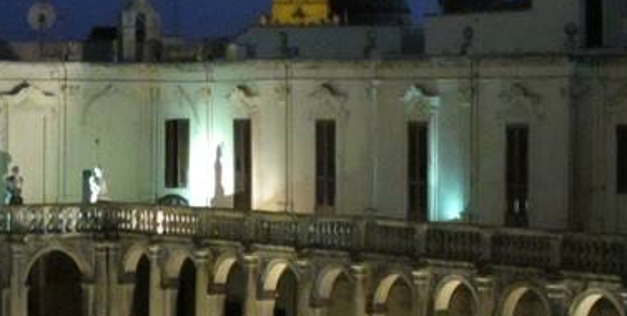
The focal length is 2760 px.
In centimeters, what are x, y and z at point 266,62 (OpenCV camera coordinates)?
(-126, -260, 7503)

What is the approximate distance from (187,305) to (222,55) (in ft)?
23.7

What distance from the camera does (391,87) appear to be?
71.3 m

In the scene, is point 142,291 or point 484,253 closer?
point 484,253

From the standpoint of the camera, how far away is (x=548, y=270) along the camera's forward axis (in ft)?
204

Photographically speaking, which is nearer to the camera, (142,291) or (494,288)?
(494,288)

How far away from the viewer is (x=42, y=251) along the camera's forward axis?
76.2 meters

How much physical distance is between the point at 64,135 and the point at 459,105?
15.0 m

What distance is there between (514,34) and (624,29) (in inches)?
120

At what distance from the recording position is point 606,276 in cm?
6020

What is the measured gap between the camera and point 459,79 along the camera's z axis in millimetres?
68974

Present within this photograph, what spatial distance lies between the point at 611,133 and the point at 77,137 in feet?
66.8

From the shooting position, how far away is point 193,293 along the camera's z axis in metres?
77.9

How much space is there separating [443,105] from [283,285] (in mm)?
7889

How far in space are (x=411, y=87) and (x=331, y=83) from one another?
11.0 feet

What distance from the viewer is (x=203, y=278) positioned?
74.5 metres

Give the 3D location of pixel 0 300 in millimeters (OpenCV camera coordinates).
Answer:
(-8699, 3969, 76626)

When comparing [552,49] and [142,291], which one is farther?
[142,291]

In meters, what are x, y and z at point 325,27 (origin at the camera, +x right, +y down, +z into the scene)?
(0.32, -3.57, 75.67)

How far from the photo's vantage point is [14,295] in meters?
75.5

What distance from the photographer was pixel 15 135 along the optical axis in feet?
258
